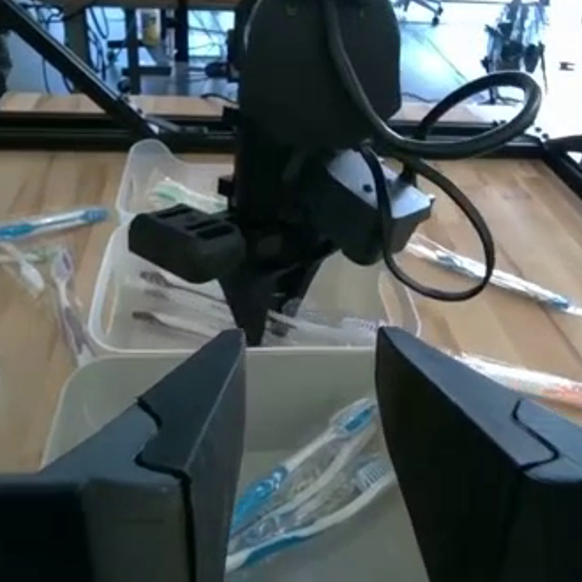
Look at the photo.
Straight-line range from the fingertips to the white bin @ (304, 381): 220 millimeters.
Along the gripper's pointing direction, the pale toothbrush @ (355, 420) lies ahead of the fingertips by 166 millimeters.
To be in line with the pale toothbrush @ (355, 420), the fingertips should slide 36 millimeters to the right.
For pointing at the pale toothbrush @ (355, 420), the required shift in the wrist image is down.
